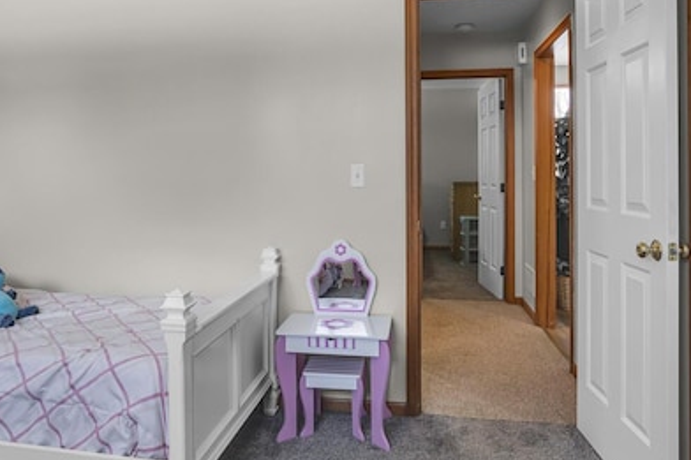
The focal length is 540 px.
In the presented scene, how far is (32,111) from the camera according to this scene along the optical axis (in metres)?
2.75

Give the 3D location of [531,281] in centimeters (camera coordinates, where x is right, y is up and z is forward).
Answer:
(145, -38, 438)

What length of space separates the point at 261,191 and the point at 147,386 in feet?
3.82

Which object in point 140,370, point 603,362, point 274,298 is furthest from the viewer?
point 274,298

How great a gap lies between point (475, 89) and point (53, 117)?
5.75 m

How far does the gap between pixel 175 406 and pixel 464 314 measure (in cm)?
314

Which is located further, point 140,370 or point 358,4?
point 358,4

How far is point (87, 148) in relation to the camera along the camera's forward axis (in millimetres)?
2728

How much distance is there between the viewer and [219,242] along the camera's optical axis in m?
2.68

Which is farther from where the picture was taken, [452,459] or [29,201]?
[29,201]

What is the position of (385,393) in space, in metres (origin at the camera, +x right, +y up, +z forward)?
(0.16, -0.69, 2.41)

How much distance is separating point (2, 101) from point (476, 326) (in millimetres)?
3375

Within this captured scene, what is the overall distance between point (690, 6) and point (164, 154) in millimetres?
2254

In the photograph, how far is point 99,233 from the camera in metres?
2.77

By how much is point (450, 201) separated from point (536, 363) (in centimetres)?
428

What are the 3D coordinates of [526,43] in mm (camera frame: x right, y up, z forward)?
(1453, 1517, 4288)

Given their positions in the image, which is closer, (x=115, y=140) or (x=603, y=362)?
(x=603, y=362)

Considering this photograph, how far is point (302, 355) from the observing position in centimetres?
248

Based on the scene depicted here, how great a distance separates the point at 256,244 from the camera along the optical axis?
2651 mm

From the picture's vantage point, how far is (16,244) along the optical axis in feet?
9.36

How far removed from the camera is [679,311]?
184 centimetres

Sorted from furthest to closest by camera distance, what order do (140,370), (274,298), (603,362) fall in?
1. (274,298)
2. (603,362)
3. (140,370)

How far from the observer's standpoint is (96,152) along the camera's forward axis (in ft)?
8.94
